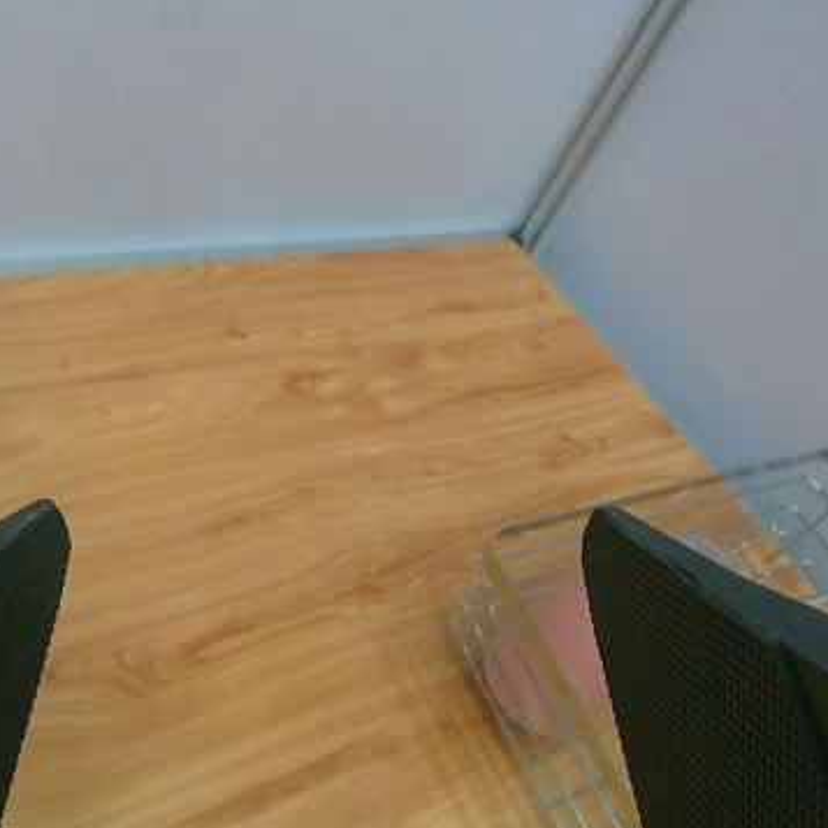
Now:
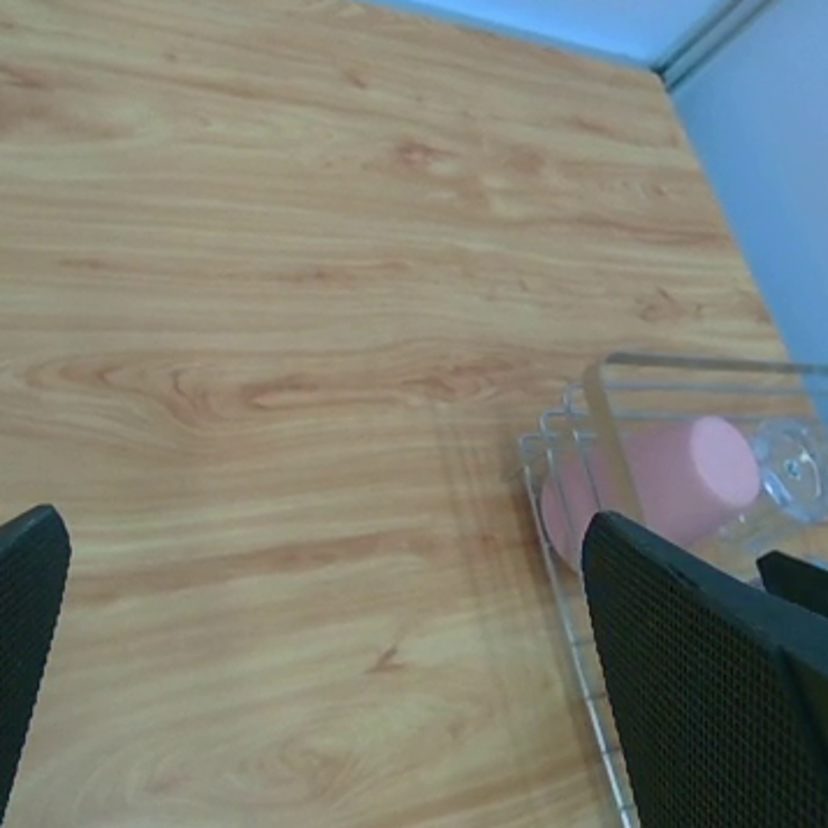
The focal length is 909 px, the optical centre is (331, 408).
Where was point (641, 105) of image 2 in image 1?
[504, 272]
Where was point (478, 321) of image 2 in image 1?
[394, 518]
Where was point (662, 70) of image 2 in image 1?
[517, 234]
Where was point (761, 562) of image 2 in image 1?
hidden
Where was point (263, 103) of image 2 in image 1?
[154, 379]
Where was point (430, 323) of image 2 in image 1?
[348, 534]
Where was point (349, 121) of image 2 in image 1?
[236, 371]
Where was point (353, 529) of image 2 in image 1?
[315, 753]
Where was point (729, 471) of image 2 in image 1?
hidden
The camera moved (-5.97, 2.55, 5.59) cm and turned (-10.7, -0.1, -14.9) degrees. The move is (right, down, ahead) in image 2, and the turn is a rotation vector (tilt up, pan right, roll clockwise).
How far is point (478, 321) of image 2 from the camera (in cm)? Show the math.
In image 1: (394, 518)
Lens distortion: small
With the camera's turn undone = (394, 518) rotated by (10.7, 0.1, 14.9) degrees = (387, 362)
Shift in x = 387 - 478 = -91 px
Pixels from centre = 387 - 331 = 56 px
Depth = (focal length * move right - pixels from centre * move ahead) / shift = (909 * (-5.97) - 56 * 5.59) / (-91) = (-5426.73 - 313.04) / (-91) = -5739.77 / (-91) = 63.1 cm
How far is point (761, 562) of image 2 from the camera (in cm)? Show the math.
In image 1: hidden, so can't triangulate
Depth by eye ~ 44.6 cm
